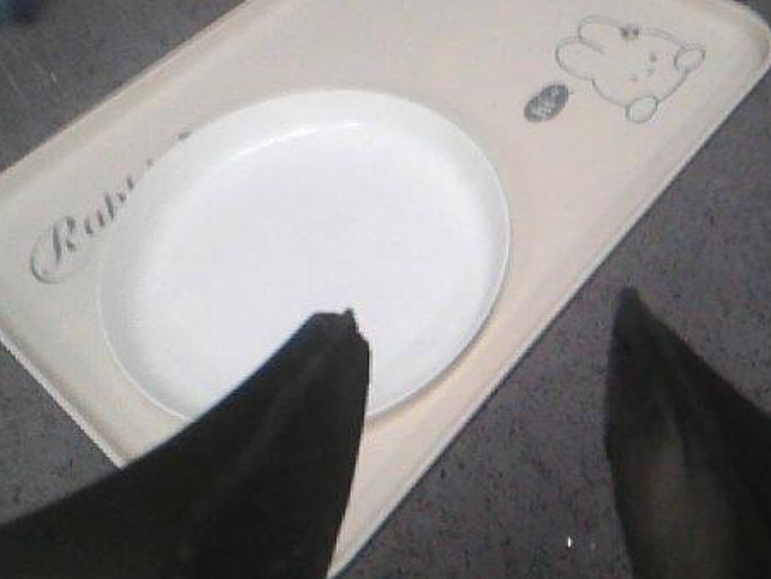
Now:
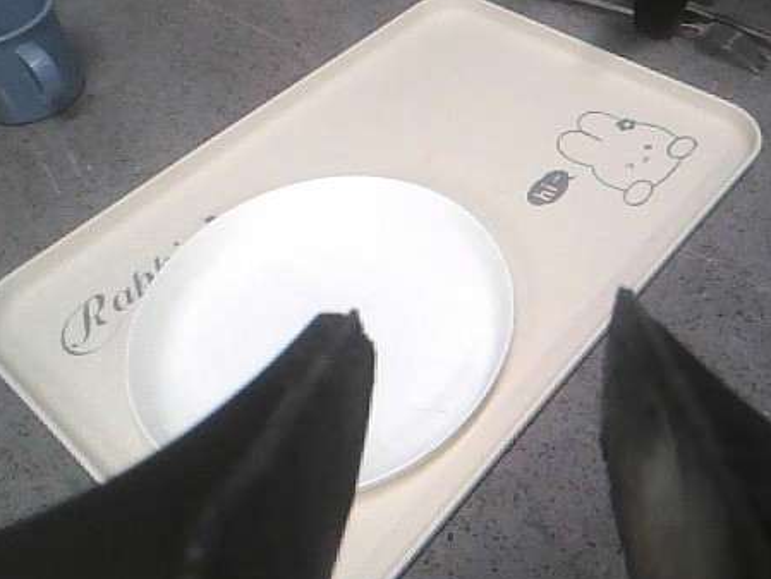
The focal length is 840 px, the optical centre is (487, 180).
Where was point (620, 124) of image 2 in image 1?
[624, 32]
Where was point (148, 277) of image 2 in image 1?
[120, 198]
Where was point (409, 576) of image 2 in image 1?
[401, 514]
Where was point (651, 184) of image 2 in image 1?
[656, 99]
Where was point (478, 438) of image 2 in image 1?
[471, 372]
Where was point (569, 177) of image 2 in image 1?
[568, 92]
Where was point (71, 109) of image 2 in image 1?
[31, 12]
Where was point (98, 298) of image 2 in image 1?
[68, 220]
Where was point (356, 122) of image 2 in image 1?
[339, 29]
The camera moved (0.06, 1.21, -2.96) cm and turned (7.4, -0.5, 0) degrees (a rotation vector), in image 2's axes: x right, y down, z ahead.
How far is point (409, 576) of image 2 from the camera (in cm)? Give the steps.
Match in image 1: (401, 514)
Lens distortion: small
With the camera's turn undone = (401, 514) rotated by (-7.4, 0.5, 0) degrees = (403, 647)
Parallax in y = 647 − 576 = 71 px
Pixels from centre = 647 − 180 = 467 px
Depth = (focal length × move down − pixels from centre × move ahead) / parallax = (840 × 1.21 − 467 × (-2.96)) / 71 = (1016.4 − (-1382.32)) / 71 = 2398.72 / 71 = 33.8 cm
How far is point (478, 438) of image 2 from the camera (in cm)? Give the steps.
Match in image 1: (471, 372)
Lens distortion: small
With the camera's turn undone = (471, 372) rotated by (-7.4, 0.5, 0) degrees = (478, 490)
Parallax in y = 490 − 438 = 52 px
Pixels from centre = 490 − 180 = 310 px
Depth = (focal length × move down − pixels from centre × move ahead) / parallax = (840 × 1.21 − 310 × (-2.96)) / 52 = (1016.4 − (-917.6)) / 52 = 1934 / 52 = 37.2 cm
